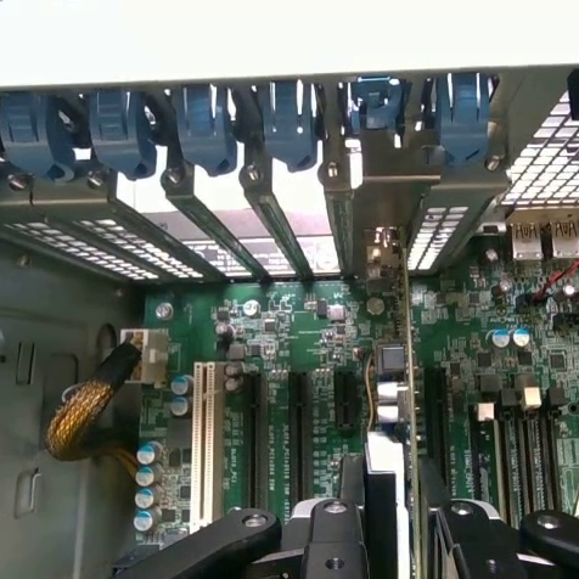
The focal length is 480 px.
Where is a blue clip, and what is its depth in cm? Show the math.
Location: (122, 135)
Edges: (91, 141), (149, 128)
Size in pixels = √((149 - 91)² + (141 - 128)²) = 59 px
Real size ≈ 1.3 cm
Distance from the camera = focal length · real size / size in pixels = 480 · 1.3 / 59 = 10.6 cm
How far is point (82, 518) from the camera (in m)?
0.185
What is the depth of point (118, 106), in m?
0.108
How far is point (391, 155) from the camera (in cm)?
12.0
